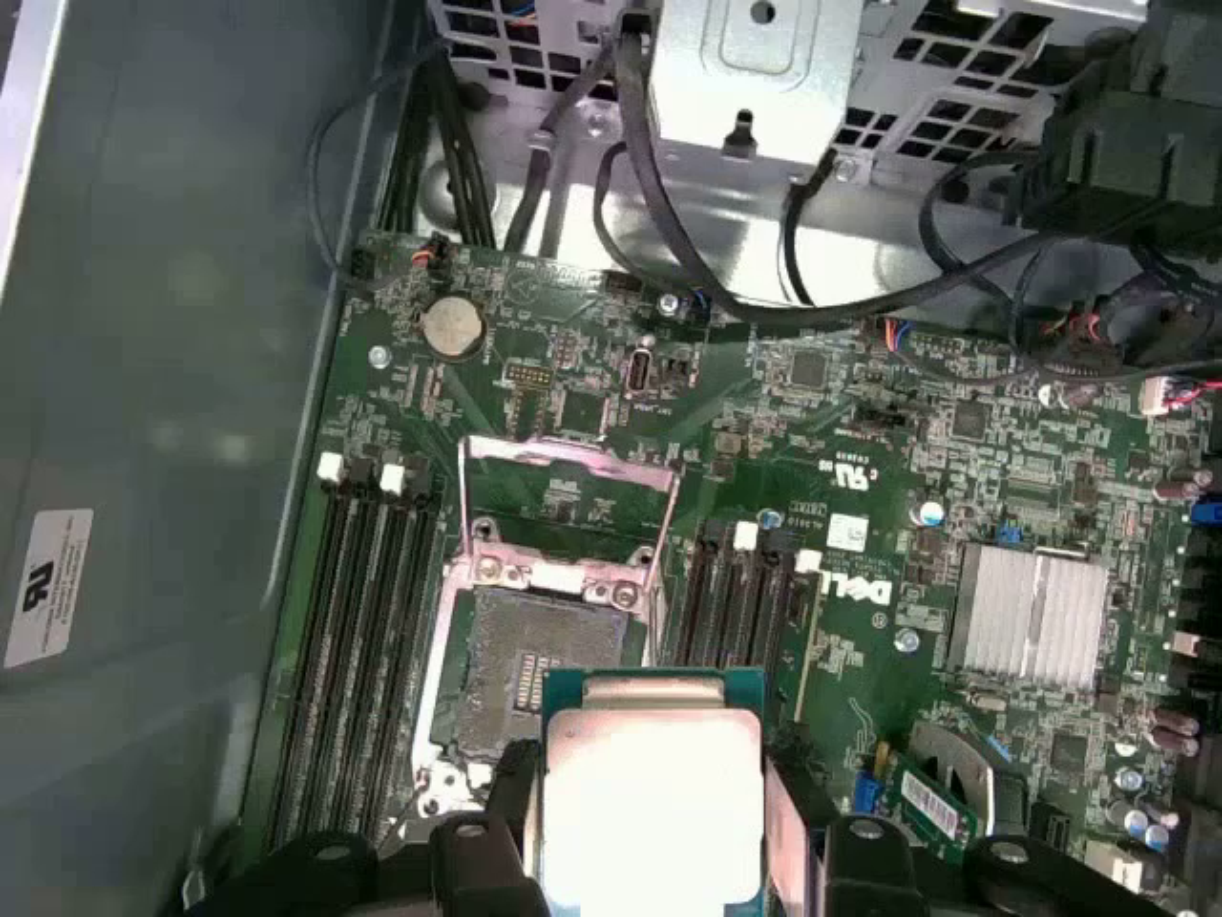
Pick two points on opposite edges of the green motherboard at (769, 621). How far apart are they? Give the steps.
Actual size ~ 30.3 cm
Opposite edges: (296, 543), (1164, 686)
Apparent size = sqrt((1164 - 296)**2 + (686 - 543)**2) = 880 px
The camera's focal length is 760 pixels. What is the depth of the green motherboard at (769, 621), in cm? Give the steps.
Distance from the camera = focal length * actual size / apparent size = 760 * 30.3 / 880 = 26.2 cm
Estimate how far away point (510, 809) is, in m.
0.120
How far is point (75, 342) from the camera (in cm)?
15.6
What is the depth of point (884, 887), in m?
0.093
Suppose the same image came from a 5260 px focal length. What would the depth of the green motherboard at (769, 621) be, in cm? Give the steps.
Distance from the camera = focal length * actual size / apparent size = 5260 * 30.3 / 880 = 181.1 cm
